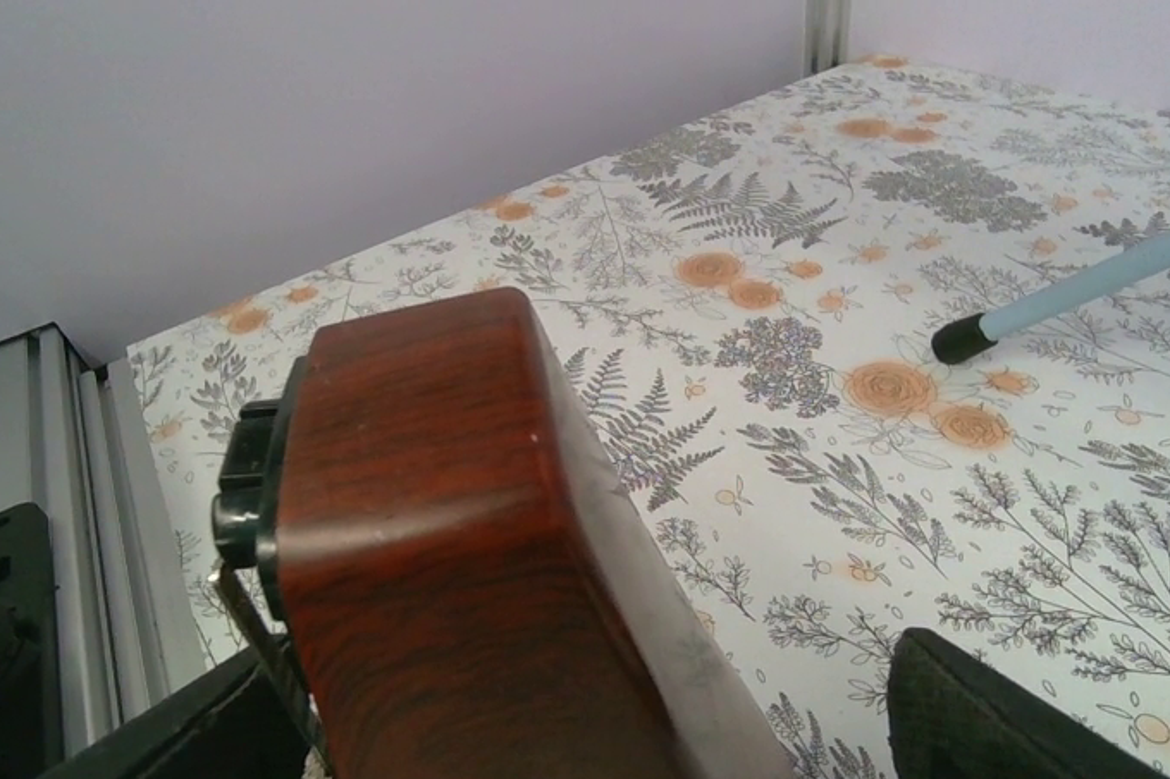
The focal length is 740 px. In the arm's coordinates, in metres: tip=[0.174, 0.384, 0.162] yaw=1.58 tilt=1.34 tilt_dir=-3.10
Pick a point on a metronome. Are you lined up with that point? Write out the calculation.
Metronome: pixel (460, 516)
Going straight down, the gripper lands at: (604, 681)
Error right in the image: about -0.006 m
Error up in the image: about -0.010 m, after correcting for the viewing angle (in raw pixels, the point is above the landing spot)
Image right, in the arm's axes = (cos(yaw), sin(yaw)) = (cos(1.58), sin(1.58)) = (-0.009, 1.000)
Image up, in the arm's axes = (-sin(yaw), cos(yaw)) = (-1.000, -0.009)
Move = error right * image right + error up * image up = -0.006 * (-0.009, 1.000) + (-0.010) * (-1.000, -0.009) = (0.010, -0.006) m
New position = tip + move = (0.174, 0.384) + (0.010, -0.006) = (0.184, 0.378) m
Length of the move = sqrt(0.010^2 + (-0.006)^2) = 0.012 m
Lined up (within 0.02 m)? 0.012 < 0.02, so yes
